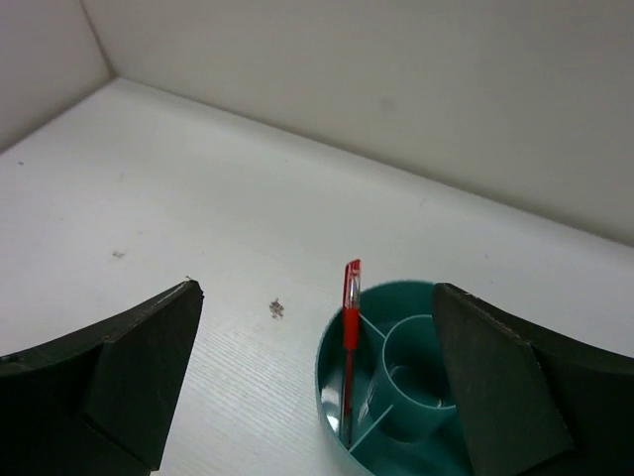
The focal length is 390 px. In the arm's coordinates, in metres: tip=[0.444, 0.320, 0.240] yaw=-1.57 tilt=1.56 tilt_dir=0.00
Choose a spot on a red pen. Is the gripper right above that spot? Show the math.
Red pen: pixel (353, 311)
Where the gripper would land: (315, 441)
Error right in the picture ≈ 0.028 m
Error up in the picture ≈ 0.064 m
Picture right, in the arm's axes = (cos(yaw), sin(yaw)) = (cos(-1.57), sin(-1.57)) = (0.001, -1.000)
Picture up, in the arm's axes = (-sin(yaw), cos(yaw)) = (1.000, 0.001)
Move = error right × picture right + error up × picture up = 0.028 × (0.001, -1.000) + 0.064 × (1.000, 0.001) = (0.064, -0.028) m
New position = tip + move = (0.444, 0.320) + (0.064, -0.028) = (0.508, 0.292) m
Length of the move = √(0.064² + (-0.028)²) = 0.070 m
Lined up (within 0.02 m)? 0.070 ≥ 0.02, so no
